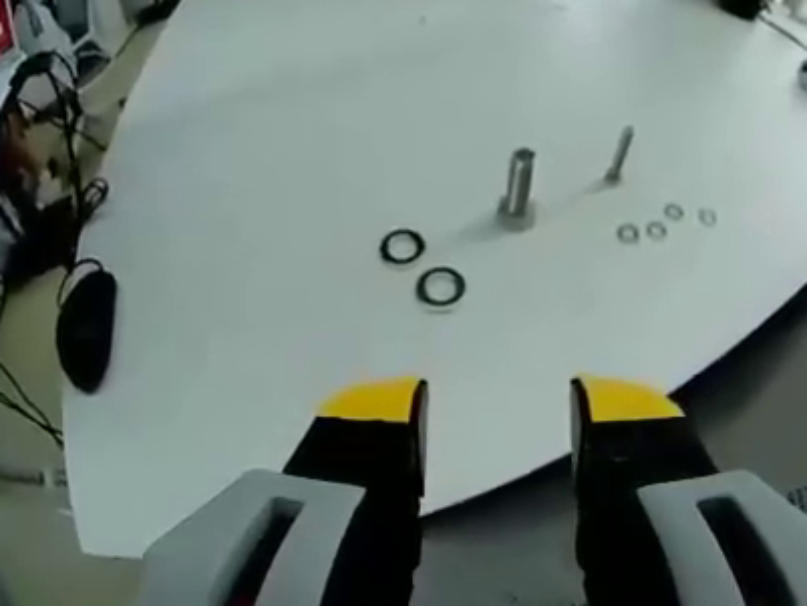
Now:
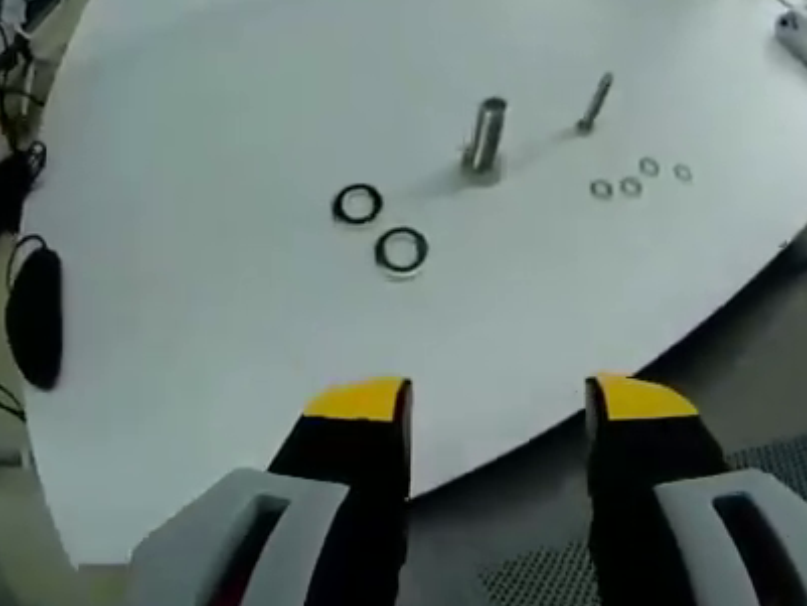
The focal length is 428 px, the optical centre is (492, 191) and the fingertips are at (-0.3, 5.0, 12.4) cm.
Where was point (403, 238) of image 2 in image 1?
[443, 276]
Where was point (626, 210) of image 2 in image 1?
[652, 252]
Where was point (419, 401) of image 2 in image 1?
[434, 405]
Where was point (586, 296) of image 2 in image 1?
[613, 329]
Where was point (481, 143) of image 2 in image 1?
[515, 191]
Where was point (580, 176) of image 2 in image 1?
[608, 221]
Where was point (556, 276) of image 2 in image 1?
[584, 311]
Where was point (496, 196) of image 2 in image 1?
[530, 239]
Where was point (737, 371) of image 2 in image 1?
[765, 397]
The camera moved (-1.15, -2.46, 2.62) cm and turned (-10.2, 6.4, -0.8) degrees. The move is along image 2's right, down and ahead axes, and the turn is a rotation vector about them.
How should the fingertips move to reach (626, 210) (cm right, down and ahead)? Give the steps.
Match in image 1: (652, 252)
Lens distortion: too large to triangulate
Depth by eye ≈ 32.2 cm
Right of the camera ≈ 10.5 cm
Down from the camera ≈ 1.4 cm
From the fingertips = (right, down, depth) - fingertips = (10.5, 1.4, 32.2) - (-0.3, 5.0, 12.4) = (10.8, -3.6, 19.8) cm
Between the fingers? no
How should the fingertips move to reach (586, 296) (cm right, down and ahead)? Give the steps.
Match in image 1: (613, 329)
Lens distortion: too large to triangulate
Depth by eye ≈ 27.8 cm
Right of the camera ≈ 6.4 cm
Down from the camera ≈ 7.1 cm
From the fingertips = (right, down, depth) - fingertips = (6.4, 7.1, 27.8) - (-0.3, 5.0, 12.4) = (6.7, 2.1, 15.4) cm
Between the fingers? no
